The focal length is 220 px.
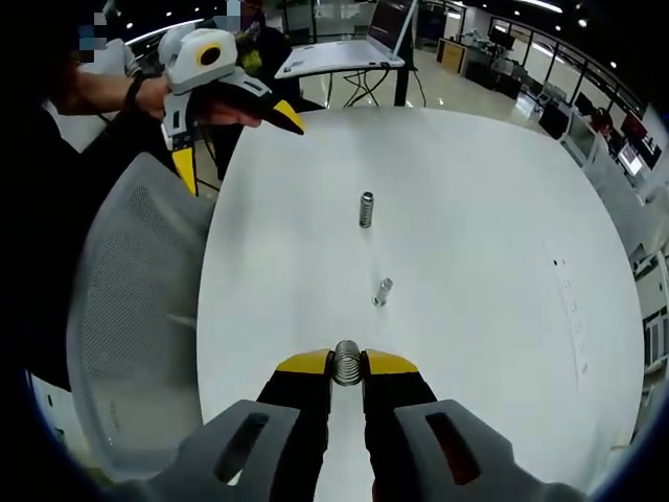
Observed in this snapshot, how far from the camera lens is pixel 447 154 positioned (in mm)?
379

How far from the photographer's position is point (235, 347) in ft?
0.747

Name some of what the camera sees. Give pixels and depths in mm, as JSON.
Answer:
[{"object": "short coiled silver spring", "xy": [347, 362], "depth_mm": 107}]

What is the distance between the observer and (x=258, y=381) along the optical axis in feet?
0.689

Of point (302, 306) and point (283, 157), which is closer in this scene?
point (302, 306)

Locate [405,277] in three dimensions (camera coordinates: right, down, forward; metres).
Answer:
(0.076, 0.026, 0.264)

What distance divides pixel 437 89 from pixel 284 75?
315.4 centimetres

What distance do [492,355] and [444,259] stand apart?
0.473 feet

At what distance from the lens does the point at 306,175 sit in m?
0.352

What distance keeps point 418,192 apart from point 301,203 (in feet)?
0.602

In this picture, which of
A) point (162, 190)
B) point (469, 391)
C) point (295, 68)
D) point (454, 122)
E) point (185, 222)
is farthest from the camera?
point (454, 122)

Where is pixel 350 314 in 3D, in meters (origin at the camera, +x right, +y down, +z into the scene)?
(0.009, 0.066, 0.246)

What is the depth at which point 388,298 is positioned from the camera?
253 mm

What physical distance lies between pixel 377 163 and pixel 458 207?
157mm

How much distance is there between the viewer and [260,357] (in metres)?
0.223

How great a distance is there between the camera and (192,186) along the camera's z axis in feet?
0.510

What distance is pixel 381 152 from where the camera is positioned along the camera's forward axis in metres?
0.377

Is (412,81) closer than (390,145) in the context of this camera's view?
No
